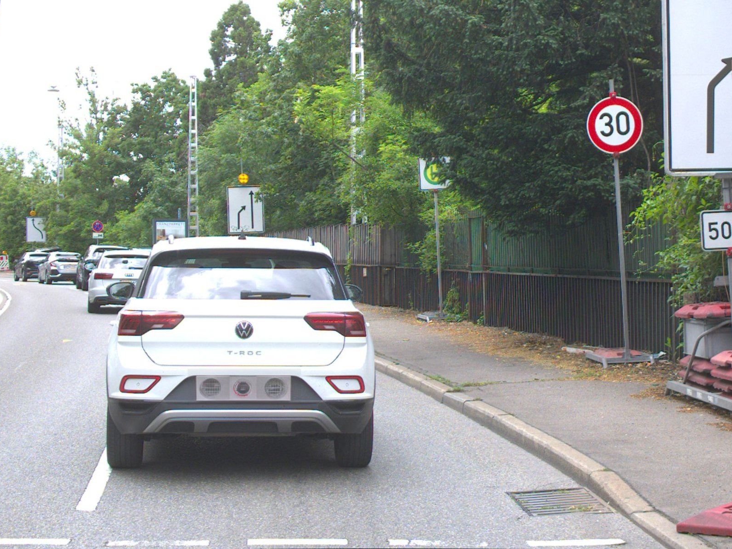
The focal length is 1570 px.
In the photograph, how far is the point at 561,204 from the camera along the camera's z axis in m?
20.2

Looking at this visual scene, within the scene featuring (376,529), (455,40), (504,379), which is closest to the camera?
(376,529)

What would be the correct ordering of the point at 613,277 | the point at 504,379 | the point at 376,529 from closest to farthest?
the point at 376,529 → the point at 504,379 → the point at 613,277

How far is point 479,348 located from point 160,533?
1305 cm

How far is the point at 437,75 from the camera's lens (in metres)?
19.9

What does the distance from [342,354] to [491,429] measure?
3.77 m

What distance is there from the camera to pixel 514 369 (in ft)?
57.0

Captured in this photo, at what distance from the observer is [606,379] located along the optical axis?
15.6 meters

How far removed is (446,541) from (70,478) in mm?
2959

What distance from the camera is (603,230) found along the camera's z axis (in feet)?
65.3

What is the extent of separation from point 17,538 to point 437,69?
12.2 m

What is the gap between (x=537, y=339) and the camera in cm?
2182

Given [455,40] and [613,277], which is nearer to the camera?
[455,40]

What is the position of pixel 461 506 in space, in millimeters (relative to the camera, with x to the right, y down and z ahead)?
(564, 1353, 9225)

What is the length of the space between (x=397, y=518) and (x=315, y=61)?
139ft

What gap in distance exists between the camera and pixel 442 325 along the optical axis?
26629 millimetres

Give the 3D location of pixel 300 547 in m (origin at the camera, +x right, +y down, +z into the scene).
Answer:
(-0.33, 1.36, 7.84)

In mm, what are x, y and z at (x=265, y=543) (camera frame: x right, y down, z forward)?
(-508, 1355, 7951)

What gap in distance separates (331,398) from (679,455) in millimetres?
2405

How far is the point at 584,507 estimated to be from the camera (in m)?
9.15

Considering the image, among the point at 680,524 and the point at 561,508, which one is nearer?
the point at 680,524

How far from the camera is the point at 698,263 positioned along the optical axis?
1541cm
